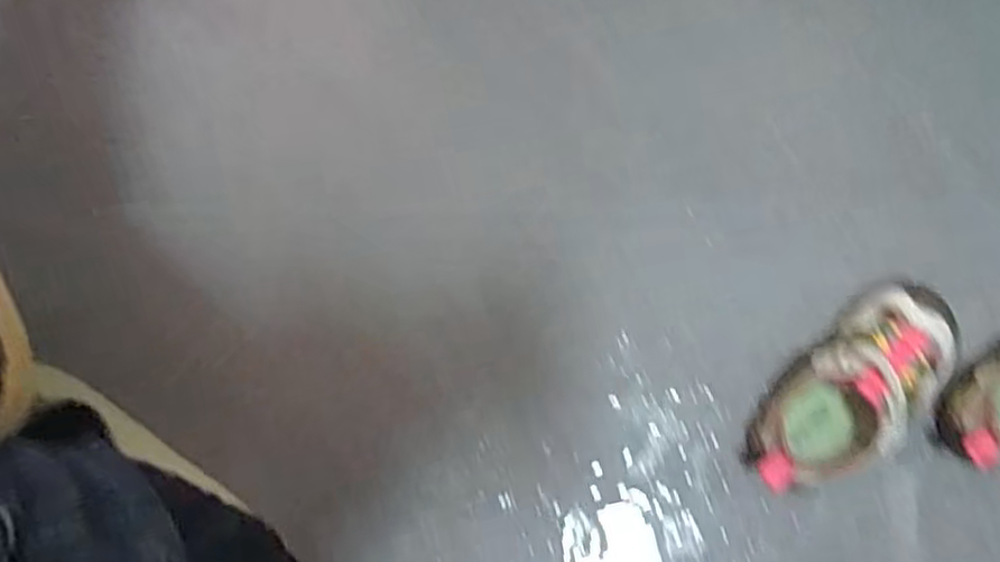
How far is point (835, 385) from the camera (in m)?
0.46
